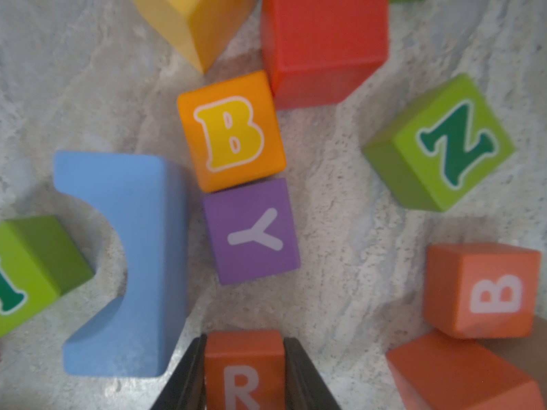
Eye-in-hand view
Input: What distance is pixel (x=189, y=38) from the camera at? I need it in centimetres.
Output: Somewhere near 6.6 cm.
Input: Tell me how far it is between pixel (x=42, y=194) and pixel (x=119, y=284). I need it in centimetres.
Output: roughly 4.5 cm
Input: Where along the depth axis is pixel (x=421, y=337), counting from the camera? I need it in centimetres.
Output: Somewhere near 10.5 cm.
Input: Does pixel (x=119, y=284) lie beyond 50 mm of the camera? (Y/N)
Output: Y.
